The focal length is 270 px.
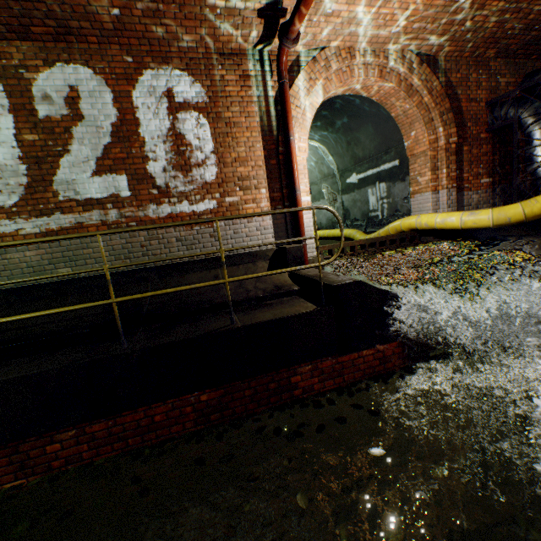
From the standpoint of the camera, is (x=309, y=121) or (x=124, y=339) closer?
(x=124, y=339)

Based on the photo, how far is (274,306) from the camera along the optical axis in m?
3.90

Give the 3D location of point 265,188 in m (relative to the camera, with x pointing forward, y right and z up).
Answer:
(5.49, -0.09, 1.67)

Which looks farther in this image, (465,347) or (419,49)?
(419,49)

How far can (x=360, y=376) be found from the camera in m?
3.92

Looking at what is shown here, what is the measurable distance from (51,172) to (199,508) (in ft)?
18.1

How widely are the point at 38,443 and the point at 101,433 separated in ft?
1.95

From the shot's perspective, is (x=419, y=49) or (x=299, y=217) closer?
(x=299, y=217)

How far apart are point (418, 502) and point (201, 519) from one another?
3.57m

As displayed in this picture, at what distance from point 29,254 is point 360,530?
7003 millimetres

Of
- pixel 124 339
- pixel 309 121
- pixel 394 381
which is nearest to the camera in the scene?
pixel 124 339

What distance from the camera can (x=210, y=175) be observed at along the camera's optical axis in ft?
17.0

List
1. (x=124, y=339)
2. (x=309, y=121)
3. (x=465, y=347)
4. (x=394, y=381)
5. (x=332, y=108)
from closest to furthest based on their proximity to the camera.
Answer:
(x=124, y=339) → (x=394, y=381) → (x=465, y=347) → (x=309, y=121) → (x=332, y=108)

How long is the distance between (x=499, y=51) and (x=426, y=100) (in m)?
2.25

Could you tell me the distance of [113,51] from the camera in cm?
454

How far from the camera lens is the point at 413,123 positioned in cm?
655

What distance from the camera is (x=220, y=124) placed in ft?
16.8

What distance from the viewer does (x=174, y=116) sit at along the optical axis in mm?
4895

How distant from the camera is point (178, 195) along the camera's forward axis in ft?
16.6

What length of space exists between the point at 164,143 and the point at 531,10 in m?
7.72

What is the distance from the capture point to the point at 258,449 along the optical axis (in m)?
3.61

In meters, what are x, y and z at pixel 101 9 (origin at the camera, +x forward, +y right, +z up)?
(3.98, -2.48, 3.84)

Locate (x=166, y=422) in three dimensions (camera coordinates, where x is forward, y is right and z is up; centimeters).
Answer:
(324, -125, -182)
